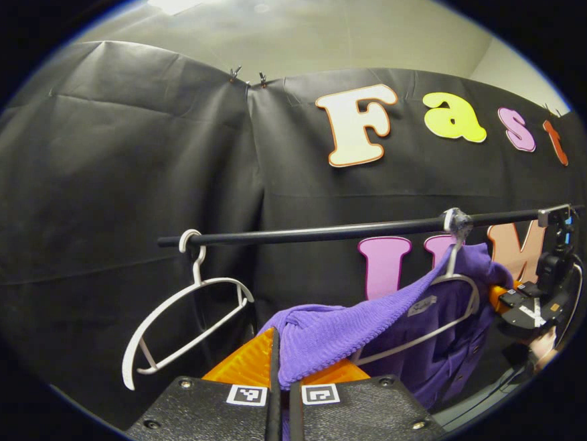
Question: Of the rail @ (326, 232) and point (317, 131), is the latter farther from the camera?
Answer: Yes

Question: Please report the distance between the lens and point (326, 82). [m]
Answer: 0.654 m

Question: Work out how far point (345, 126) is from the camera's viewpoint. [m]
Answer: 0.615 m

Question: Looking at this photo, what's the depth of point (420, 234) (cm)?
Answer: 54.7 cm

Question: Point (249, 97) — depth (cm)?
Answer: 76.5 cm

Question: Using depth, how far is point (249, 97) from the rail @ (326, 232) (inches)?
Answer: 33.1 in

